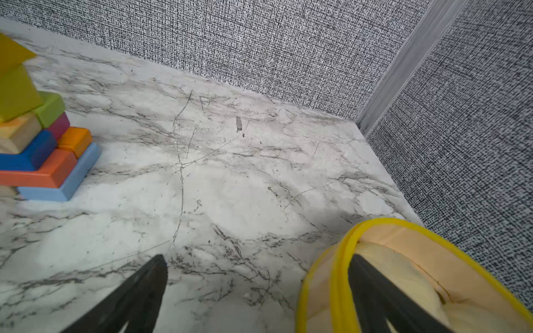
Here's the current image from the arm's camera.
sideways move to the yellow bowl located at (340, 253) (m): 0.06 right
